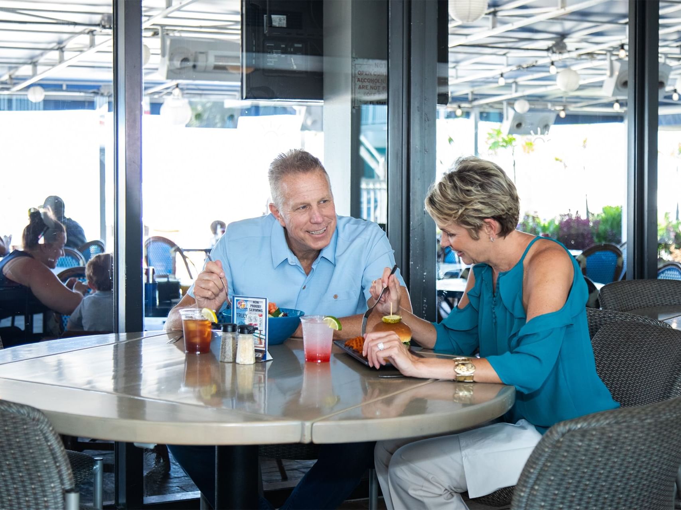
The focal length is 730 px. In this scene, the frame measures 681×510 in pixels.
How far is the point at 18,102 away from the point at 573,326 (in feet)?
7.62

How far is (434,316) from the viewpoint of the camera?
132 inches

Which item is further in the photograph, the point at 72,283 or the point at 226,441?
the point at 72,283

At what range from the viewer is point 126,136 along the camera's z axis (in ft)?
9.66

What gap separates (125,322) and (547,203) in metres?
2.18

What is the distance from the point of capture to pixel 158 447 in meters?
3.06

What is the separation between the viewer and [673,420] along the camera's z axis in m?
1.18

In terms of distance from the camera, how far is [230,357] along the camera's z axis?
185 cm

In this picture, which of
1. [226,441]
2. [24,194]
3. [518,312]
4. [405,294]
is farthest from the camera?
[24,194]

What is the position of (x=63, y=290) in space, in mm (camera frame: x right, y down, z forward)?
(-1165, 148, 3061)

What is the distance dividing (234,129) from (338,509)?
1.69 meters

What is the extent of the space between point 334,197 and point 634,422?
2.35 meters

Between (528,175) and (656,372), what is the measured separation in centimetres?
196

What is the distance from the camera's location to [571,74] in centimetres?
387

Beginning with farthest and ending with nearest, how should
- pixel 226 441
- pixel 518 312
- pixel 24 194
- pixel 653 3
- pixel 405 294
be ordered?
pixel 653 3, pixel 24 194, pixel 405 294, pixel 518 312, pixel 226 441

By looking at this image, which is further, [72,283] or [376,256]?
[72,283]

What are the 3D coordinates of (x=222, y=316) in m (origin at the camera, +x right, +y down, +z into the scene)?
(-0.36, 0.19, 2.23)

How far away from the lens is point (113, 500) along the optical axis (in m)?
2.98

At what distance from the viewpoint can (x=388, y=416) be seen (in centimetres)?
135

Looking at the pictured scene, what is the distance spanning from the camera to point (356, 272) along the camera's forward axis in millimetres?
2541

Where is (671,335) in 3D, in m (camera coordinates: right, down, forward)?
(0.88, 0.21, 1.95)

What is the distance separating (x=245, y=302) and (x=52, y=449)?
2.58ft

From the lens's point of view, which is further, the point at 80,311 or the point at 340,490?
the point at 80,311
